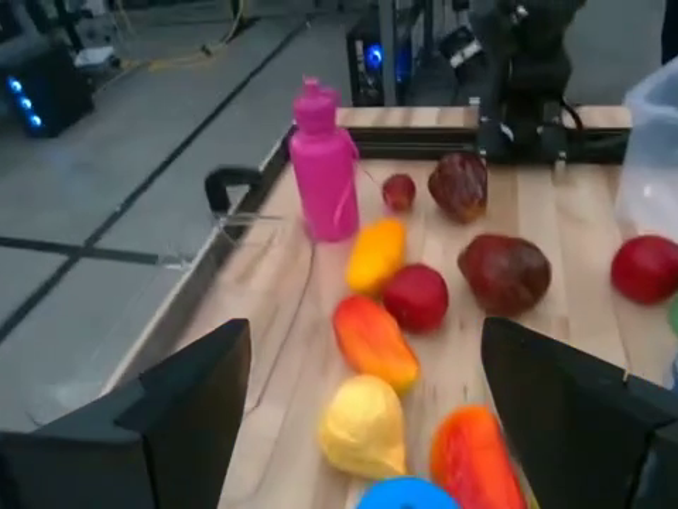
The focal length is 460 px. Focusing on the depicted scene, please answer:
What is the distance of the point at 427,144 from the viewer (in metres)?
0.720

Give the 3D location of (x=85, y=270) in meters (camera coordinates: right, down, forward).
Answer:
(-1.138, 0.073, 2.021)

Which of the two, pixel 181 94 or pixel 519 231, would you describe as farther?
pixel 181 94

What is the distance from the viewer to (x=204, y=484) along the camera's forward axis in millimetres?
76

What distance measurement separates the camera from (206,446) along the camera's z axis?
0.077 m

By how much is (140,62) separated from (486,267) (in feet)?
15.461

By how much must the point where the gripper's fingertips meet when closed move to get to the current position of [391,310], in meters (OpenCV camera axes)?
(0.044, 0.035, 0.345)

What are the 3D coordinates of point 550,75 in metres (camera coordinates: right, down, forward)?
(0.271, -0.230, 0.592)

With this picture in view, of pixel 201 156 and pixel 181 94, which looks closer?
pixel 201 156

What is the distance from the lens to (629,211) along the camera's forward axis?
552 millimetres

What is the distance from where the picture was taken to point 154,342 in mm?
487

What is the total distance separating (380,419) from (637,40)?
3.513 m

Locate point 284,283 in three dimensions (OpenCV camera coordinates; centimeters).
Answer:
(-6.5, 3.5, 54.7)

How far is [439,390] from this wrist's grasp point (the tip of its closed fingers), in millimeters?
333

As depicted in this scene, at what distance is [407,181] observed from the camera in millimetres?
611

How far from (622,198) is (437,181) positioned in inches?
8.58

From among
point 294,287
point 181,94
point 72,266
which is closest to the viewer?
point 294,287

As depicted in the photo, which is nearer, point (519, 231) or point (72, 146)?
point (519, 231)

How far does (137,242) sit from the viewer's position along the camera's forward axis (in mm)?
2132

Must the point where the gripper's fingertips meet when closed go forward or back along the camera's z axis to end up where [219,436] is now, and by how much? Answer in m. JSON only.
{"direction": "back", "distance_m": 0.026}

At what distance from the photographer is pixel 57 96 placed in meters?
3.221

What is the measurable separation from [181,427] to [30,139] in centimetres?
395.3

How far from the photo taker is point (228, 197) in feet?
2.333

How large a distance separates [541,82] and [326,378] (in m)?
0.469

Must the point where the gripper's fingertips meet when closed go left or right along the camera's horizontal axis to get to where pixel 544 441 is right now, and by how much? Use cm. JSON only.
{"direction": "right", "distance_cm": 2.9}

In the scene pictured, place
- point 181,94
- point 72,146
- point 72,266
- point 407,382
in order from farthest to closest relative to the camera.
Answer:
1. point 181,94
2. point 72,146
3. point 72,266
4. point 407,382

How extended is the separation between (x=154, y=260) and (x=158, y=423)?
6.904ft
